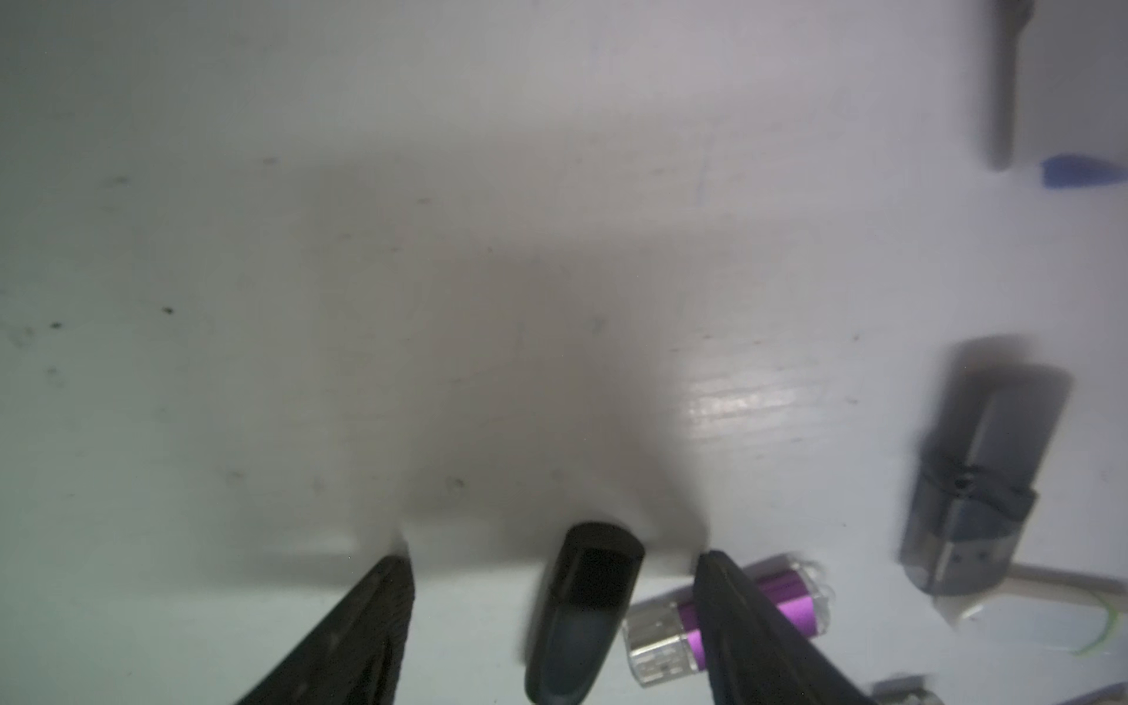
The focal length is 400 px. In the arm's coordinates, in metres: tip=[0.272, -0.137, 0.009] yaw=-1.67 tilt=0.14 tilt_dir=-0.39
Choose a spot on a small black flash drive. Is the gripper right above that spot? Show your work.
Small black flash drive: pixel (584, 611)
Where the gripper would land: (560, 572)
Offset right in the image ≈ 0.005 m
Offset up in the image ≈ 0.000 m
Image right, in the arm's axes = (cos(yaw), sin(yaw)) = (cos(-1.67), sin(-1.67)) = (-0.099, -0.995)
Image up, in the arm's axes = (-sin(yaw), cos(yaw)) = (0.995, -0.099)
Move = offset right × image right + offset up × image up = 0.005 × (-0.099, -0.995) + 0.000 × (0.995, -0.099) = (0.000, -0.005) m
Target = tip + move = (0.272, -0.137) + (0.000, -0.005) = (0.272, -0.142) m
Distance to move = √(0.000² + (-0.005)²) = 0.005 m
Lined up (within 0.02 m)? 0.005 < 0.02, so yes
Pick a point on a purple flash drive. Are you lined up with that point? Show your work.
Purple flash drive: pixel (787, 595)
Where the gripper would land: (560, 572)
Offset right in the image ≈ 0.054 m
Offset up in the image ≈ -0.003 m
Image right, in the arm's axes = (cos(yaw), sin(yaw)) = (cos(-1.67), sin(-1.67)) = (-0.099, -0.995)
Image up, in the arm's axes = (-sin(yaw), cos(yaw)) = (0.995, -0.099)
Move = offset right × image right + offset up × image up = 0.054 × (-0.099, -0.995) + (-0.003) × (0.995, -0.099) = (-0.008, -0.053) m
Target = tip + move = (0.272, -0.137) + (-0.008, -0.053) = (0.264, -0.190) m
Distance to move = √((-0.008)² + (-0.053)²) = 0.054 m
Lined up (within 0.02 m)? 0.054 ≥ 0.02, so no
